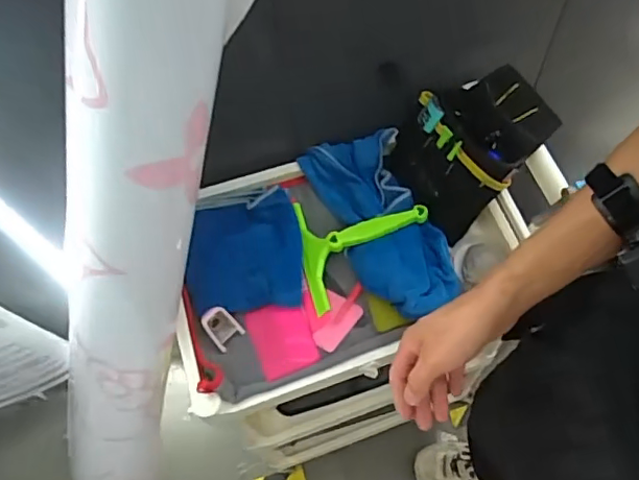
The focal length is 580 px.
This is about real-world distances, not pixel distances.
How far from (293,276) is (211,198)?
0.168 m

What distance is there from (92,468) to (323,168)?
1.977ft

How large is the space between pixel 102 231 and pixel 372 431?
813 mm

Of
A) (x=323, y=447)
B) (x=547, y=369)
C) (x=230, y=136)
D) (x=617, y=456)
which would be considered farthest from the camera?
(x=323, y=447)

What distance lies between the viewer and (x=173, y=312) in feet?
2.579

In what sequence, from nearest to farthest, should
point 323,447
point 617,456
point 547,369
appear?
point 617,456
point 547,369
point 323,447

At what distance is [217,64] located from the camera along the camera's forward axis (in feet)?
2.324

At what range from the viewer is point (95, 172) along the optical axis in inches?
27.16

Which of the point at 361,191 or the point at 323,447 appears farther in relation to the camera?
the point at 323,447

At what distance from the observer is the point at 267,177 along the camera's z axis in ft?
2.887

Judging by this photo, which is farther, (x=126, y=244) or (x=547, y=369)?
(x=126, y=244)

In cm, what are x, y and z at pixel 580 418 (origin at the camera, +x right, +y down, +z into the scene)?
(21.5, 14.8, 46.5)

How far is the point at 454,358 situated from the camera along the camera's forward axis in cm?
49.8

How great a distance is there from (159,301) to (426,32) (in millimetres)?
503

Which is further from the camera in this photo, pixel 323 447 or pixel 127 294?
pixel 323 447

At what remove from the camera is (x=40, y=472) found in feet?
4.465

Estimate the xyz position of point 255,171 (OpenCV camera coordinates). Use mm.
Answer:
(-93, -103, 884)

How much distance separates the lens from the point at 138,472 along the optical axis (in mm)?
1018

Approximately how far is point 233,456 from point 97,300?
0.819m

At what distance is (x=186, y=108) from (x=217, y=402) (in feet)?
1.192

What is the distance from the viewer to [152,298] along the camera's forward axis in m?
0.775

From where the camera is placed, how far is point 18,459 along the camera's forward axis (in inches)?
53.92

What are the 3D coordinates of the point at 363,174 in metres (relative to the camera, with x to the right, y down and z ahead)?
(0.068, -0.097, 0.860)
